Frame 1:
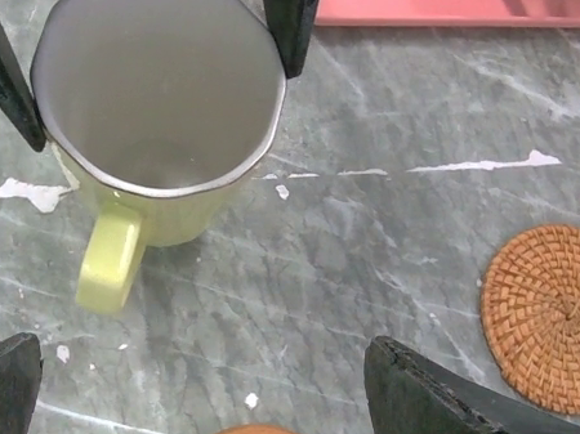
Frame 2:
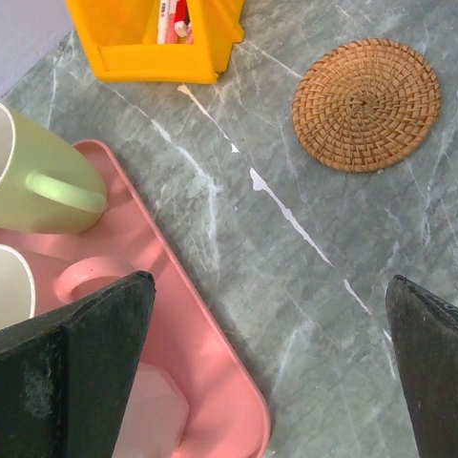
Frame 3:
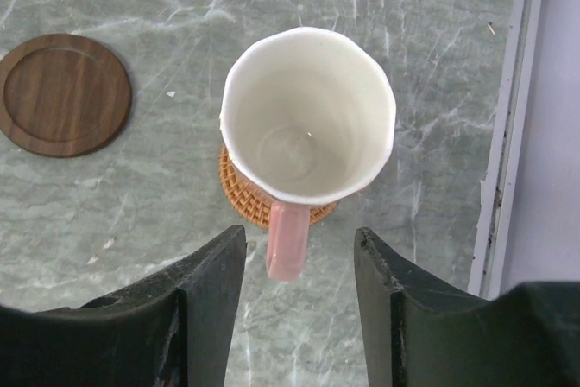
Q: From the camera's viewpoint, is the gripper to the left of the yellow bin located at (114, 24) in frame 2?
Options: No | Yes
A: No
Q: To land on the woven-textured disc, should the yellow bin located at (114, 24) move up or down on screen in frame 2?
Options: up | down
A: down
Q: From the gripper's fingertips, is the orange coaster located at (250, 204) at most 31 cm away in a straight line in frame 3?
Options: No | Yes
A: Yes
